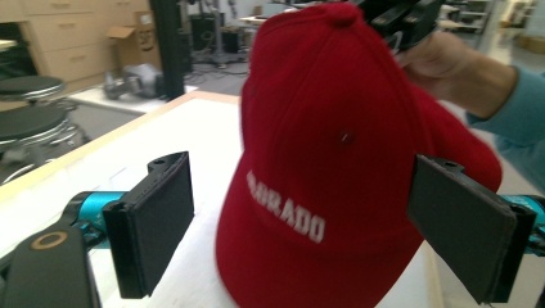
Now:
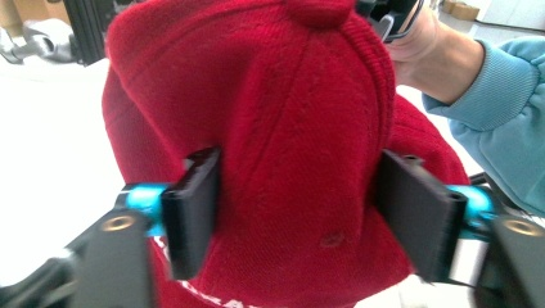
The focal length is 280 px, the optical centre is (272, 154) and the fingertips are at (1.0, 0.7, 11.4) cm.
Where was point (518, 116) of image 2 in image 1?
out of view
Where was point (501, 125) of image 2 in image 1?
[541, 139]
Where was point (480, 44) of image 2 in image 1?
[513, 69]
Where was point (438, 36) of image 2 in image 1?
[467, 58]
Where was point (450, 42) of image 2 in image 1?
[481, 65]
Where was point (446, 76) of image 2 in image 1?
[481, 93]
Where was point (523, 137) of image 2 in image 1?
out of view
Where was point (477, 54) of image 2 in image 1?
[510, 77]
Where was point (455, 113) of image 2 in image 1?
[495, 127]
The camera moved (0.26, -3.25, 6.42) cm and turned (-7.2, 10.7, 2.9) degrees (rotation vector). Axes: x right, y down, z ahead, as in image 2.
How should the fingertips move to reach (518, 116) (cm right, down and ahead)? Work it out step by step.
Same point in image 1: out of view, so can't triangulate
Depth by eye ≈ 23.2 cm
Right of the camera ≈ 20.6 cm
Down from the camera ≈ -3.2 cm
Offset = (right, down, depth) - fingertips = (20.6, -3.2, 23.2) - (1.0, 0.7, 11.4) = (19.6, -3.9, 11.8) cm
If I closed now, would that point be between the fingertips? no
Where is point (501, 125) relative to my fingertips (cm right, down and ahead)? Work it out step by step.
Same point in image 1: (541, 139)
Lens distortion: small
Without the rotation = (541, 139) rotated by (7.2, -10.7, -2.9) degrees = (456, 97)
Shift in x = 456 - 501 = -45 px
Pixels from centre = 456 - 272 = 184 px
Depth = (focal length · move right - pixels from centre · move ahead) / shift = (280 · 0.26 - 184 · 6.42) / (-45) = (72.8 - 1181.28) / (-45) = -1108.48 / (-45) = 24.6 cm
Right of the camera ≈ 20.4 cm
Down from the camera ≈ -2.6 cm
Offset = (right, down, depth) - fingertips = (20.4, -2.6, 24.6) - (1.0, 0.7, 11.4) = (19.4, -3.3, 13.2) cm
If I closed now, would that point be between the fingertips? no
